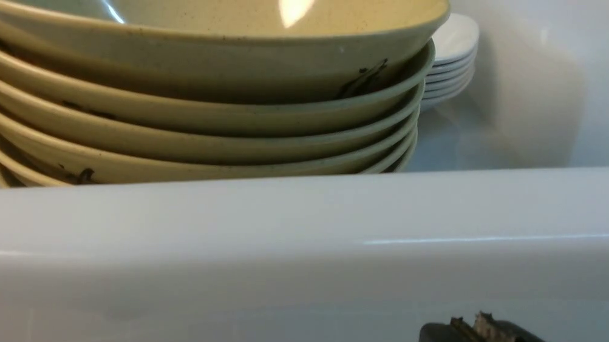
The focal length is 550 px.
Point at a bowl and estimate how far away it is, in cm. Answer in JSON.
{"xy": [209, 50], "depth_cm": 16.3}
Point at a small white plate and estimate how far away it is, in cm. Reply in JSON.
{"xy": [457, 35], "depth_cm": 45.4}
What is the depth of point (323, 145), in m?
0.194
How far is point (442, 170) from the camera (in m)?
0.395
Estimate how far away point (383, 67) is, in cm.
18.9
